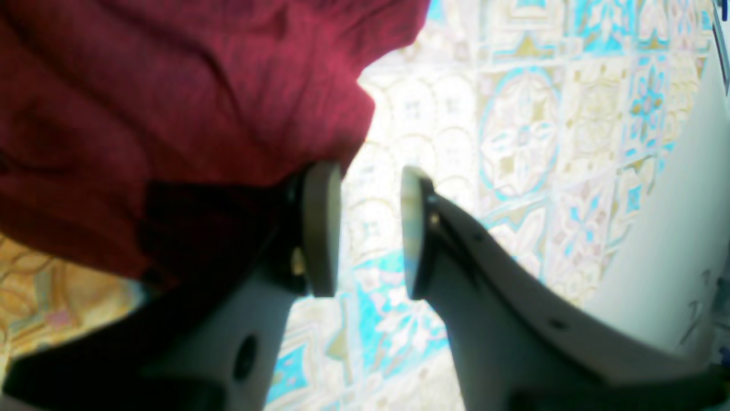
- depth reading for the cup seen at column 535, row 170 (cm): not found
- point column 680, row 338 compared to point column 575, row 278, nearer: point column 575, row 278
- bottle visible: false
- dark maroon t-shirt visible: true
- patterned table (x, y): column 514, row 131
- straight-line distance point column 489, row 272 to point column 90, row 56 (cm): 12.9
